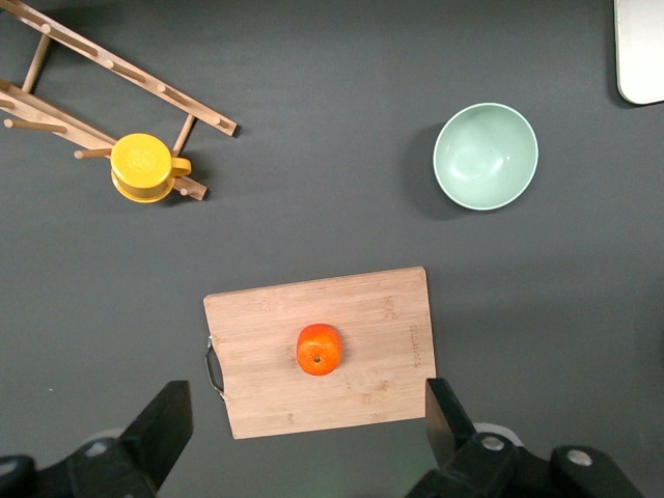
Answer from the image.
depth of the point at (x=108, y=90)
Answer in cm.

55.9 centimeters.

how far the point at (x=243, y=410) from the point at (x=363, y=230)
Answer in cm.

34.0 centimeters.

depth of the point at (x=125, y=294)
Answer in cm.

61.2 centimeters.

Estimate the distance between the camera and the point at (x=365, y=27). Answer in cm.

54.0 centimeters.

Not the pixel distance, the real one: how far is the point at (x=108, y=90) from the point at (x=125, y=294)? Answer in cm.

29.5 centimeters.

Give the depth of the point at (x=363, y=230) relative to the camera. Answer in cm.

59.0 centimeters.

